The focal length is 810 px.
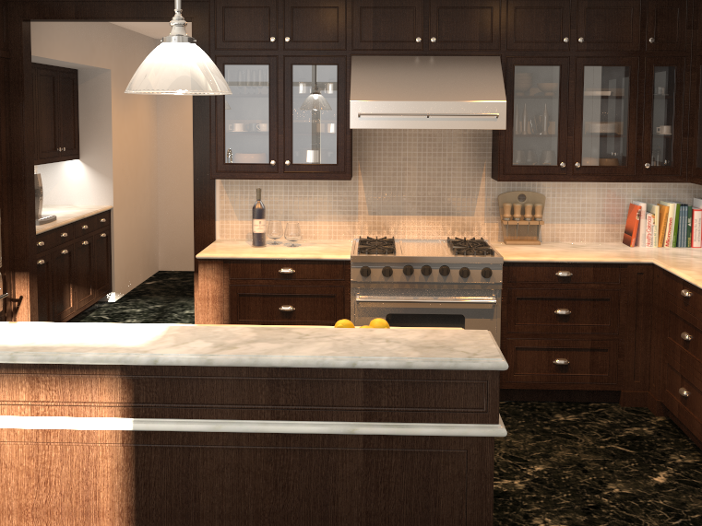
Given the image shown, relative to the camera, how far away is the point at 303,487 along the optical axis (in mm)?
2328

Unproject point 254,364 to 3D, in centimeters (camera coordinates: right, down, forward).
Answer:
(-26, 27, 224)

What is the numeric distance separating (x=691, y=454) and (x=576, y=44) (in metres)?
2.46

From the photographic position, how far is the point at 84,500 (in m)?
2.35

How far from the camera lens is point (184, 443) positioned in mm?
2305

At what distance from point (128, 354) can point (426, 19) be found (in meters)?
3.41

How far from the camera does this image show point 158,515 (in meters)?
2.36

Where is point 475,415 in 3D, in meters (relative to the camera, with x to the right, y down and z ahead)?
(0.34, 0.41, 2.27)

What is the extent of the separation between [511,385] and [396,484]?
9.42ft

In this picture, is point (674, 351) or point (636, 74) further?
point (636, 74)

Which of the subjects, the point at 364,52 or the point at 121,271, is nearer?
the point at 364,52

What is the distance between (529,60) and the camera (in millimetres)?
4995

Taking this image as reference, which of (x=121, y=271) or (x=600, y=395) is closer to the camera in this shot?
(x=600, y=395)

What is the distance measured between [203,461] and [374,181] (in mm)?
3371

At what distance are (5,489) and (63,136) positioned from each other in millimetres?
5283

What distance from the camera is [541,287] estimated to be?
4944mm

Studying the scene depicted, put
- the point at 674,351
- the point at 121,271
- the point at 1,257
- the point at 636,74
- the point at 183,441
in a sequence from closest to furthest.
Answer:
the point at 183,441 → the point at 674,351 → the point at 636,74 → the point at 1,257 → the point at 121,271

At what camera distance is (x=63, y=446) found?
7.64 feet

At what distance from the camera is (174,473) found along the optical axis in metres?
2.33

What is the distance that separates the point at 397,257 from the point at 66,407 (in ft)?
9.21

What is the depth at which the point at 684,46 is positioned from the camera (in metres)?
4.95

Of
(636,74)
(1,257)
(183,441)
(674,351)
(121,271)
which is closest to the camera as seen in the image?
(183,441)

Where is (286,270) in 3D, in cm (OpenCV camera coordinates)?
(-39, 4, 495)
